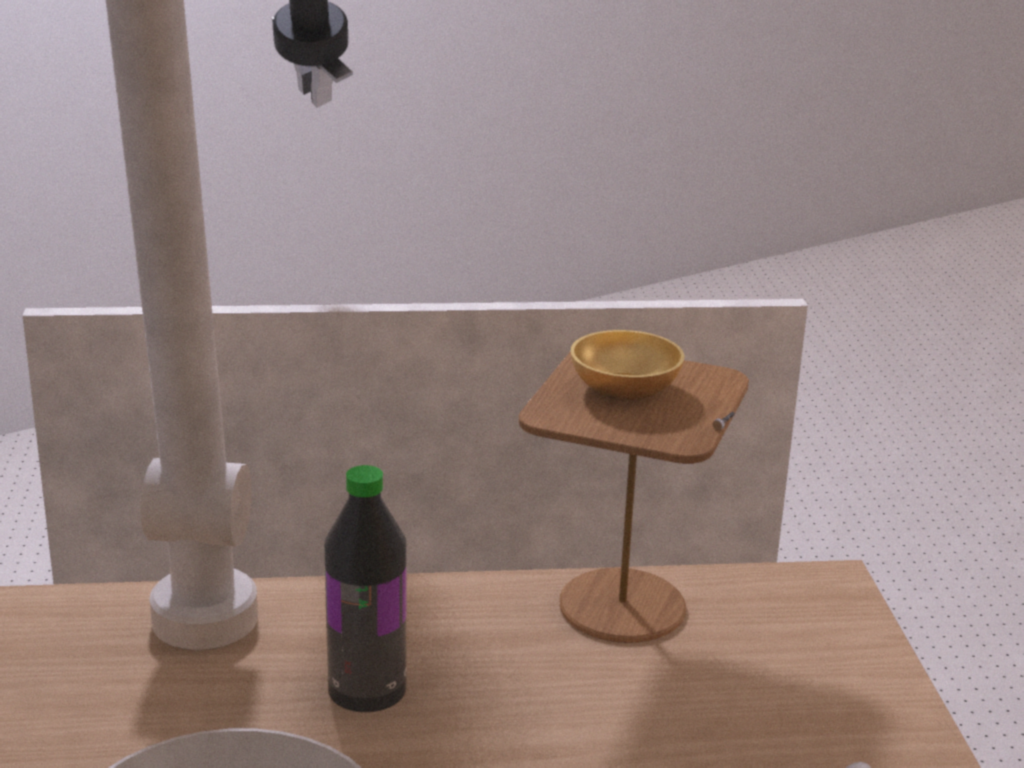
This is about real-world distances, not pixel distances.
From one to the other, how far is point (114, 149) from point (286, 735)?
2492mm

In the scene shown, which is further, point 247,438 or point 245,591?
point 247,438

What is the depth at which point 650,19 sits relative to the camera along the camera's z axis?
13.665ft

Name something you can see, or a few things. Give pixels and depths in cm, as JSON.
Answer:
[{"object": "bottle", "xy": [365, 599], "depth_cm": 126.0}]

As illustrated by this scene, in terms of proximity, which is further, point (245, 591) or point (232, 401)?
point (232, 401)

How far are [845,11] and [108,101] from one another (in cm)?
224.4

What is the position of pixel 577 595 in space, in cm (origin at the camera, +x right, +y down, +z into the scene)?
(6.2, 20.0, 146.5)

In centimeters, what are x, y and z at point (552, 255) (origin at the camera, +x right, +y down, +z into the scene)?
(11.2, -35.5, 428.4)

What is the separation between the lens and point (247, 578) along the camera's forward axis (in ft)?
4.677

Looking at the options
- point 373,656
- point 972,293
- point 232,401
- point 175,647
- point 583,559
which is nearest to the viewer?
point 373,656

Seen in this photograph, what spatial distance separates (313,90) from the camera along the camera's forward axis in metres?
1.711

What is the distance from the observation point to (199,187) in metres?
1.210

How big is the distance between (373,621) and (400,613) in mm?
27

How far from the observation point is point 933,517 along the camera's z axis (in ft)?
10.990

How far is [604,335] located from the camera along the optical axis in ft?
4.609

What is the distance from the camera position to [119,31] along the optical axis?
3.678ft

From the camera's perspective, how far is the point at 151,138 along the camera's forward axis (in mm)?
1160

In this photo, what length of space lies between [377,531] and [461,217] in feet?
9.408
